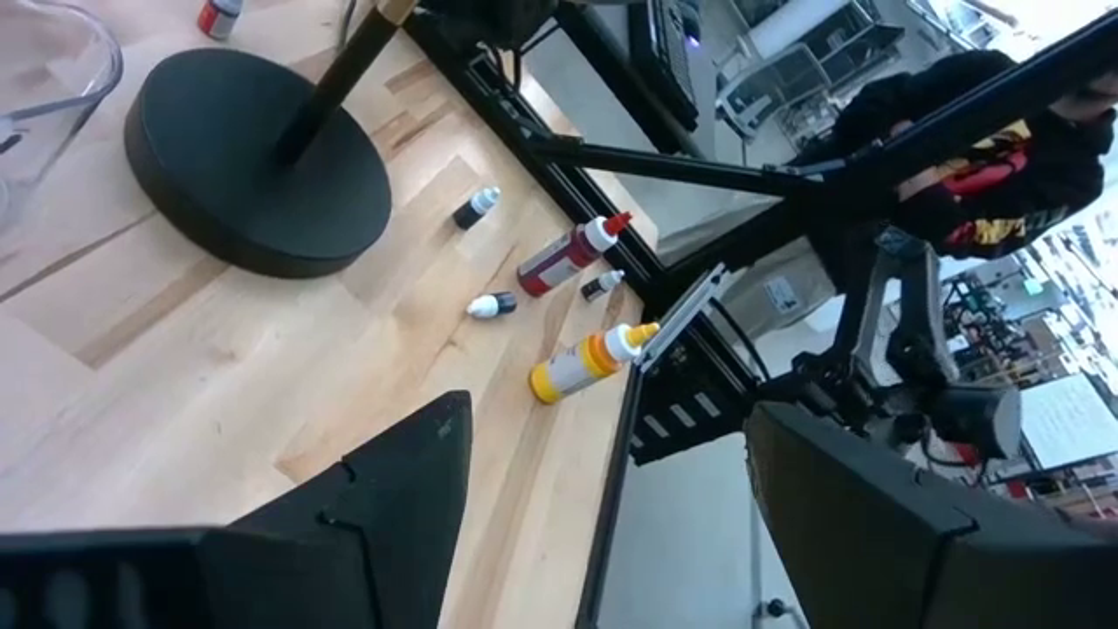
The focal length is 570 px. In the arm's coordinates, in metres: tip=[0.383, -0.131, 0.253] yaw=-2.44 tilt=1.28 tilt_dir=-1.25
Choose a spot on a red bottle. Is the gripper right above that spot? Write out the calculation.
Red bottle: pixel (580, 247)
Spot straight below the gripper: below the picture
Error right in the picture ≈ 0.172 m
Error up in the picture ≈ 0.313 m
Picture right, in the arm's axes = (cos(yaw), sin(yaw)) = (cos(-2.44), sin(-2.44)) = (-0.764, -0.645)
Picture up, in the arm's axes = (-sin(yaw), cos(yaw)) = (0.645, -0.764)
Move = error right * picture right + error up * picture up = 0.172 * (-0.764, -0.645) + 0.313 * (0.645, -0.764) = (0.070, -0.350) m
Target = tip + move = (0.383, -0.131) + (0.070, -0.350) = (0.453, -0.481) m
Distance to move = sqrt(0.070^2 + (-0.350)^2) = 0.357 m
Lined up (within 0.02 m)? 0.357 >= 0.02, so no
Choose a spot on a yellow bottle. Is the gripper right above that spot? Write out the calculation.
Yellow bottle: pixel (596, 359)
Spot straight below the gripper: below the picture
Error right in the picture ≈ 0.197 m
Error up in the picture ≈ 0.212 m
Picture right, in the arm's axes = (cos(yaw), sin(yaw)) = (cos(-2.44), sin(-2.44)) = (-0.764, -0.645)
Picture up, in the arm's axes = (-sin(yaw), cos(yaw)) = (0.645, -0.764)
Move = error right * picture right + error up * picture up = 0.197 * (-0.764, -0.645) + 0.212 * (0.645, -0.764) = (-0.014, -0.289) m
Target = tip + move = (0.383, -0.131) + (-0.014, -0.289) = (0.369, -0.420) m
Distance to move = sqrt((-0.014)^2 + (-0.289)^2) = 0.289 m
Lined up (within 0.02 m)? 0.289 >= 0.02, so no
